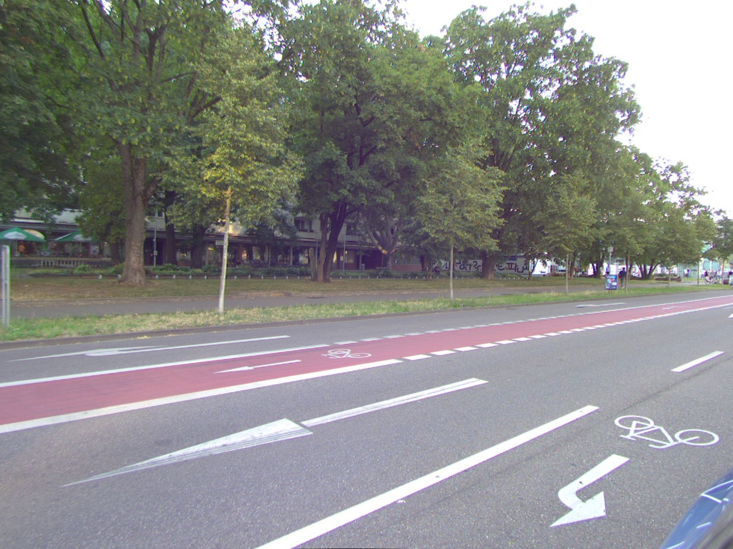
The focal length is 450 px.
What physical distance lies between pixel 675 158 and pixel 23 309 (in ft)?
219

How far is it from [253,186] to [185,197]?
2616mm

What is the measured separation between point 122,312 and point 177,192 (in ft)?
11.7

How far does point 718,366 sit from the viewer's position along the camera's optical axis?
24.4 feet

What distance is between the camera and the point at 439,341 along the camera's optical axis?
9263mm

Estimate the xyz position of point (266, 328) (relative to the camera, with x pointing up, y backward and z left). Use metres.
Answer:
(-1.28, -11.21, 2.50)

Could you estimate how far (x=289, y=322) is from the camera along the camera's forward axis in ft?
39.5

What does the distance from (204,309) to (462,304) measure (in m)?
9.76

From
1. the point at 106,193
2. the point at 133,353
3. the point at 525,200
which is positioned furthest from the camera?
the point at 525,200

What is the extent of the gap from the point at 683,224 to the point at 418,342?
3797cm

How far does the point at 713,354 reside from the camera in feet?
28.2

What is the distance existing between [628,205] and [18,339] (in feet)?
138

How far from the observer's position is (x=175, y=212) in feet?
40.7

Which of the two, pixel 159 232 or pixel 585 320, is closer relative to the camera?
pixel 585 320

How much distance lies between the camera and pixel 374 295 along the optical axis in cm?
2038

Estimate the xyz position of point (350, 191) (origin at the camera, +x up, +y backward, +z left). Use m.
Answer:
(3.10, -17.57, 0.65)

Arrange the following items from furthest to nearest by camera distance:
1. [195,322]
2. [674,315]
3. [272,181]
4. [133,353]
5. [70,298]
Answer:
[674,315], [70,298], [272,181], [195,322], [133,353]

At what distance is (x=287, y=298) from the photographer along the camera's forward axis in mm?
17741

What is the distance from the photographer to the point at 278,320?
11.9 metres

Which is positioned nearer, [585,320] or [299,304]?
[585,320]

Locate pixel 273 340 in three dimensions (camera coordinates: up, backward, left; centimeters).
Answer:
(-131, -937, 194)

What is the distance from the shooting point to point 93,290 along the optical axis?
1536 cm

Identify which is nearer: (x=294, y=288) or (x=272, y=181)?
(x=272, y=181)
